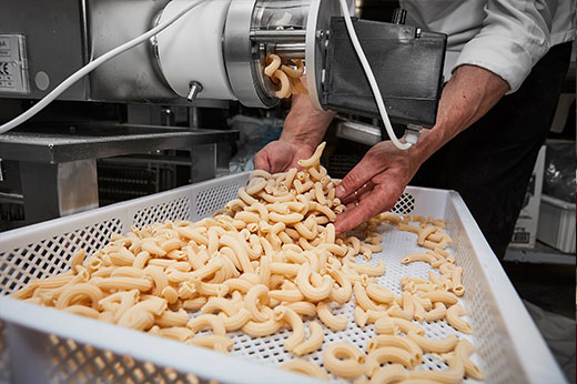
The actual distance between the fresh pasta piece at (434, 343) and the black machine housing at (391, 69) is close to 34 cm.
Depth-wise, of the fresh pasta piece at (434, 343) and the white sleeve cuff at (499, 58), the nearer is the fresh pasta piece.
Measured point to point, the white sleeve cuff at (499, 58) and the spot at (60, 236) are 73 cm apart.
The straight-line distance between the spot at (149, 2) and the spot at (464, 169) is 77 cm.
